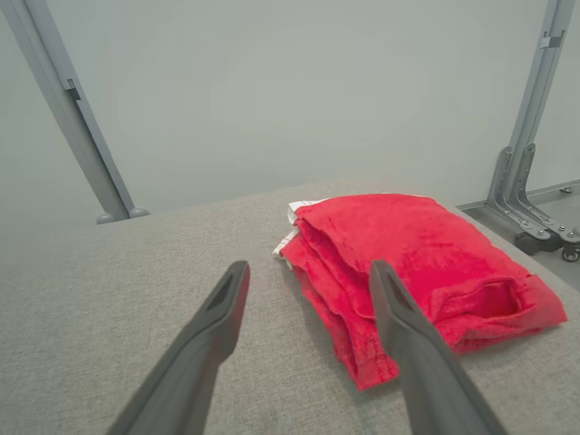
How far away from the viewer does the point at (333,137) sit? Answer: approx. 0.690 m
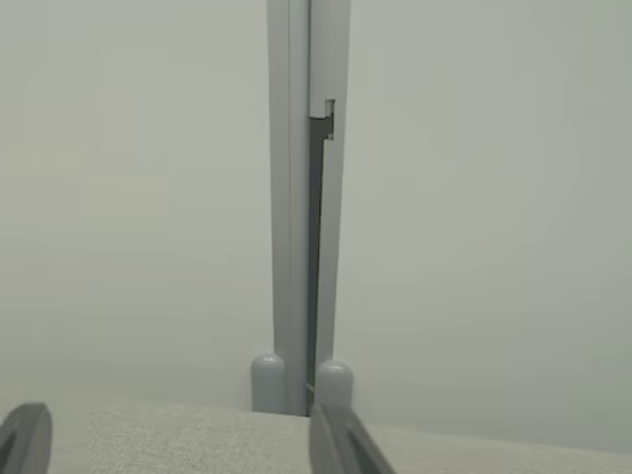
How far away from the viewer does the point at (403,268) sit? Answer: approx. 0.657 m
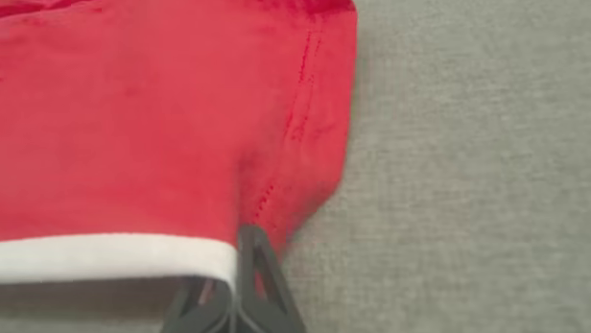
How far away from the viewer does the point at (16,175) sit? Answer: approx. 0.142 m
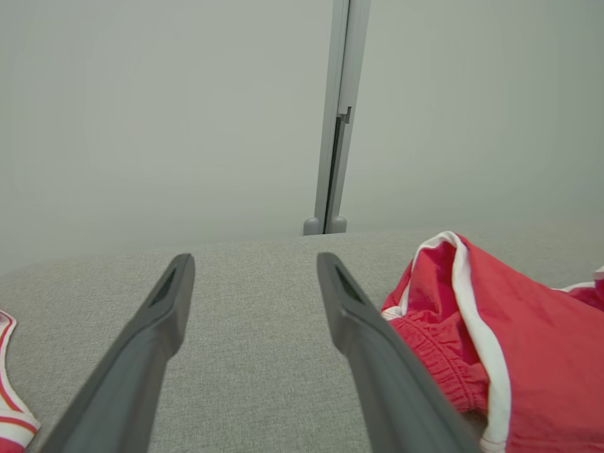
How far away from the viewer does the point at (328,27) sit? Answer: approx. 0.617 m
